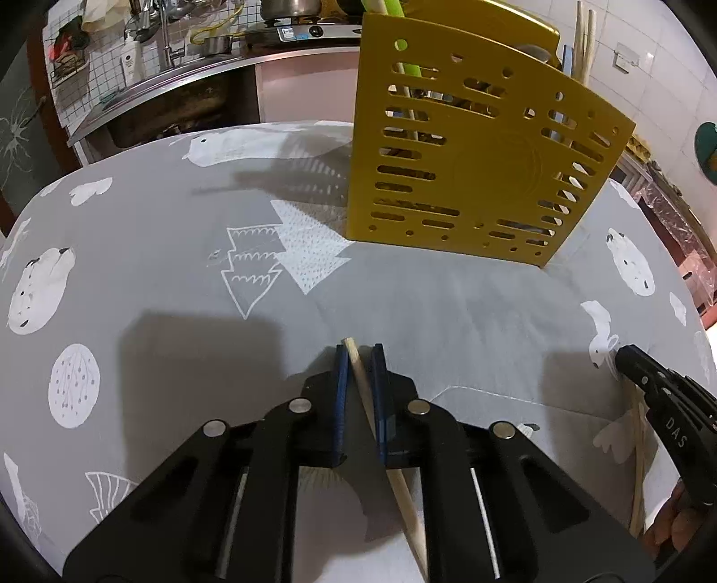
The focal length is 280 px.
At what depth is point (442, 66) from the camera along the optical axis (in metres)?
0.080

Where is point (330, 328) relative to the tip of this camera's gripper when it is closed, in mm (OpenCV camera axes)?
(-13, -14, 3)

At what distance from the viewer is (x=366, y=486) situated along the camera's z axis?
0.094m

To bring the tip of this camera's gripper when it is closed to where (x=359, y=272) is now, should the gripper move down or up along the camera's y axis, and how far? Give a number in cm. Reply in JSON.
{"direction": "up", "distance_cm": 4.2}

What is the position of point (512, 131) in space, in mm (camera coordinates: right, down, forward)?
(71, -71, 99)

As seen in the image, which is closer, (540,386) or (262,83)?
(540,386)

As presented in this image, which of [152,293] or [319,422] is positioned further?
[152,293]

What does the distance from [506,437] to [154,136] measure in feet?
3.393

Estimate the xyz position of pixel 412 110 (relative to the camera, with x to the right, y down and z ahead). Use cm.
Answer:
(2.3, -7.6, 10.0)

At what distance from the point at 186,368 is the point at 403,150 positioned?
0.491 feet

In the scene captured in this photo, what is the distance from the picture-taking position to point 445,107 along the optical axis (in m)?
0.096

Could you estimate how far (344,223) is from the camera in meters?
0.175

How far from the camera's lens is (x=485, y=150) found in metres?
0.110

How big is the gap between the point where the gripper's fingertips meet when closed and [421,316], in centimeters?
4.0

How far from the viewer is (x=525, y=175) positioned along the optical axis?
11.8 centimetres

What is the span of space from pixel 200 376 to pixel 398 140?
14.4 centimetres

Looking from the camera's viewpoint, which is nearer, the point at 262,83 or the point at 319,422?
the point at 319,422

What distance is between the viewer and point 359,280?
15.1 centimetres

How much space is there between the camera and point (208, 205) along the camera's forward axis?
17.3cm

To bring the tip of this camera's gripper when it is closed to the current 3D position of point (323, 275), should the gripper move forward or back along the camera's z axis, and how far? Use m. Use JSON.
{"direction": "forward", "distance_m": 0.019}

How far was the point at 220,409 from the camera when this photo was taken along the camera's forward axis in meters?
0.105

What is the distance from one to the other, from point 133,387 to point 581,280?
309 millimetres

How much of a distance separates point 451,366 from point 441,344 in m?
0.013

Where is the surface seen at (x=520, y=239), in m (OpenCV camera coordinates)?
(0.105, -0.030, 0.156)

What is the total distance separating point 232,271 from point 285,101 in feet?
3.116

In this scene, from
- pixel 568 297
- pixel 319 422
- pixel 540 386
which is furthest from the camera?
pixel 568 297

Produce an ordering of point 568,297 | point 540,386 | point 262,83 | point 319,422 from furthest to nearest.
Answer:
1. point 262,83
2. point 568,297
3. point 540,386
4. point 319,422
